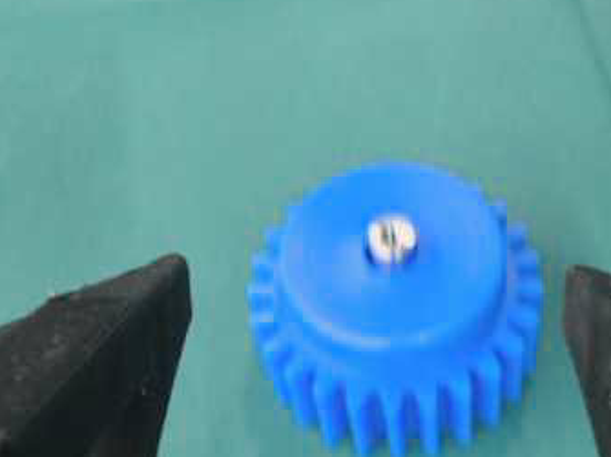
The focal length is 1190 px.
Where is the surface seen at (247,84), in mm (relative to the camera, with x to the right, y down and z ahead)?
(-20, -49, 405)

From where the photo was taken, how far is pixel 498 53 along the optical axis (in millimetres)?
401

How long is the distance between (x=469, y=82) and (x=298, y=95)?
0.058 m

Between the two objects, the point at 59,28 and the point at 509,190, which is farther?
the point at 59,28

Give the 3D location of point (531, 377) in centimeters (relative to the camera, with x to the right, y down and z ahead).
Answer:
(6.3, 4.2, 32.8)

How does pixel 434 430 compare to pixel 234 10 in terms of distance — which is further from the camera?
pixel 234 10

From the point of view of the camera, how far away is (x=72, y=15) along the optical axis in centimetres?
43.4

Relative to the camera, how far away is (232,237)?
0.368 m

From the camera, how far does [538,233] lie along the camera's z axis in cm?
35.6

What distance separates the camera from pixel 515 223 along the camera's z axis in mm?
325

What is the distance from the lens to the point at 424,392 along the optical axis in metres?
0.297

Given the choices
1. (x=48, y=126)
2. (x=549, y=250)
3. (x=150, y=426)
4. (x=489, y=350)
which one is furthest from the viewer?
(x=48, y=126)

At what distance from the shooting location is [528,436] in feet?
1.042

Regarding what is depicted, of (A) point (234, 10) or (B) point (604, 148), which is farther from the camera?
(A) point (234, 10)

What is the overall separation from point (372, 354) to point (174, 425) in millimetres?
71

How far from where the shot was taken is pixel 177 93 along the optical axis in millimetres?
406

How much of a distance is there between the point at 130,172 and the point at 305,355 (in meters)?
0.112

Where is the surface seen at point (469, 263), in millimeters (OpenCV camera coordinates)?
(42, 9, 301)

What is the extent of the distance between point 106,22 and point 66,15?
0.052 feet

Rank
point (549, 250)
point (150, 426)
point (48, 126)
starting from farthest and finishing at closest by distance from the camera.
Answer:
point (48, 126)
point (549, 250)
point (150, 426)

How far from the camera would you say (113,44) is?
423 mm

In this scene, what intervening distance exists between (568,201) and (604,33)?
0.240 feet

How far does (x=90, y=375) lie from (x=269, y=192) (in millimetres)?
260
